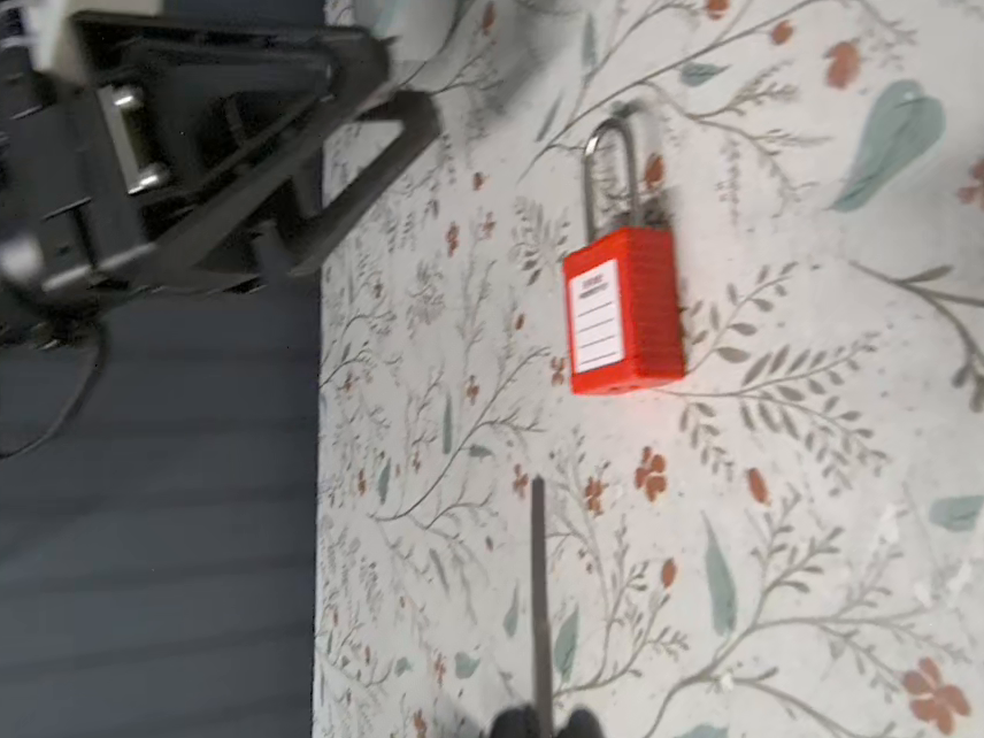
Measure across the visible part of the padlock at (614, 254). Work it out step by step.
Actual span ≈ 3.7 cm
Endpoints: (566, 258), (674, 251)
Span in pixels = √((674 − 566)² + (258 − 251)²) = 108 px
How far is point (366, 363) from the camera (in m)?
0.539
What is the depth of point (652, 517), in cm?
25.2
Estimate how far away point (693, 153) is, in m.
0.241
